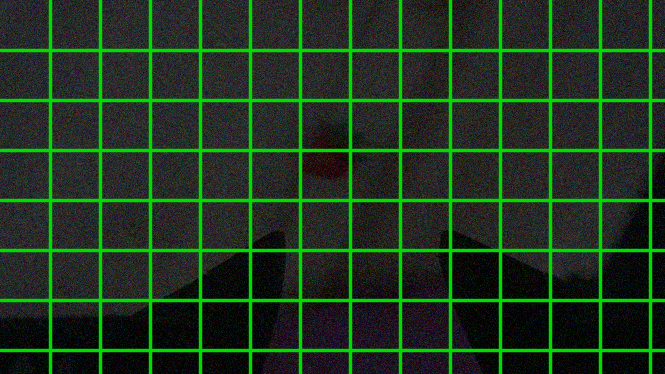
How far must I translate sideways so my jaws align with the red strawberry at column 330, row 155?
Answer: Just about 1.3 cm to the left.
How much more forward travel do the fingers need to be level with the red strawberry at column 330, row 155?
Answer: Roughly 10.7 cm.
